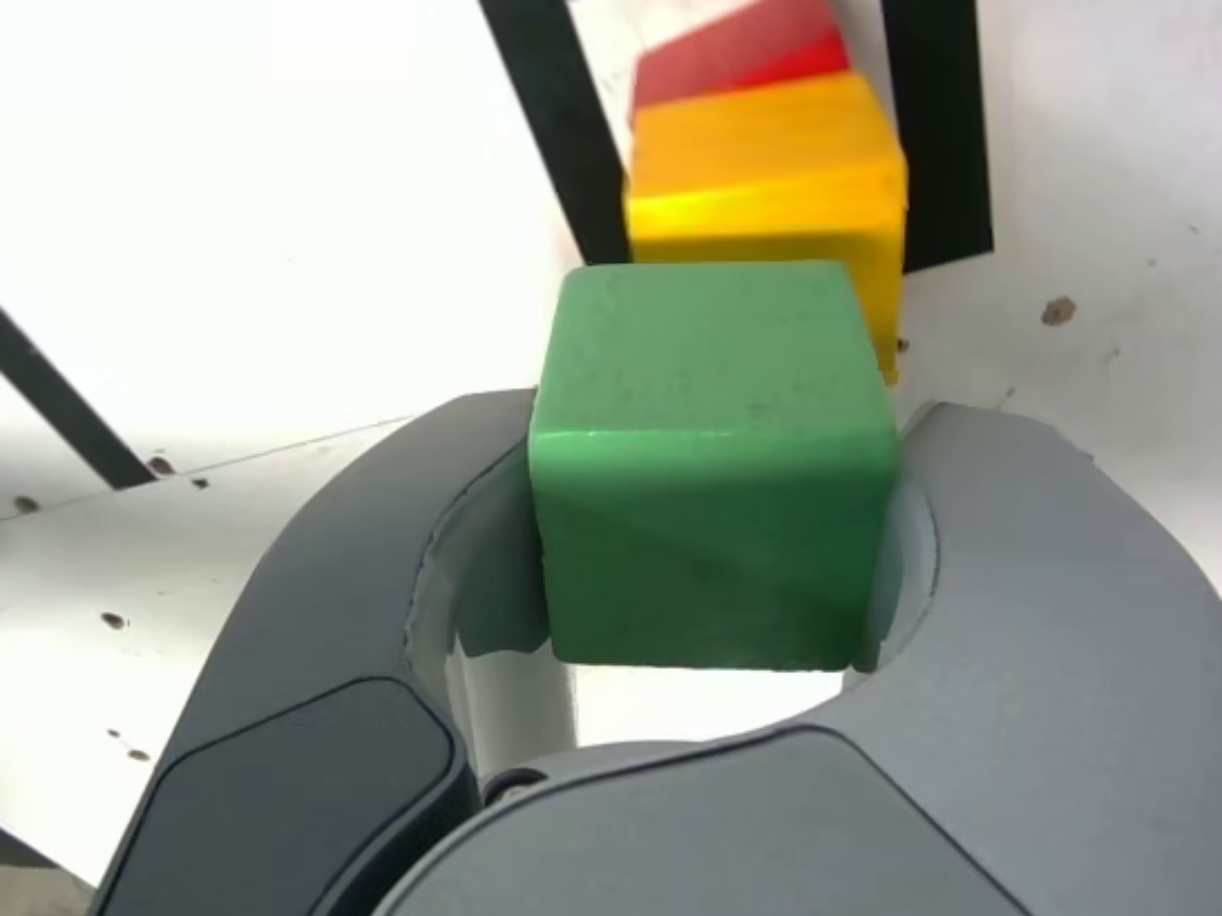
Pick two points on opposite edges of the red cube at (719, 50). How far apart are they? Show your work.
Physical span: about 4.3 cm
Edge pixels: (636, 72), (838, 21)
Span in the image = sqrt((838 - 636)^2 + (72 - 21)^2) = 208 px
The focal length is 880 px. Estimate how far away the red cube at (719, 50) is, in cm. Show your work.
Distance from the camera = focal length * physical span / span in the image = 880 * 4.3 / 208 = 18.2 cm
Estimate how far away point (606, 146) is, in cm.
20.6
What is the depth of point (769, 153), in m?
0.134
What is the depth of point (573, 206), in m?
0.217
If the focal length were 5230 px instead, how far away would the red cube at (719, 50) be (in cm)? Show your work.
Distance from the camera = focal length * physical span / span in the image = 5230 * 4.3 / 208 = 108.1 cm
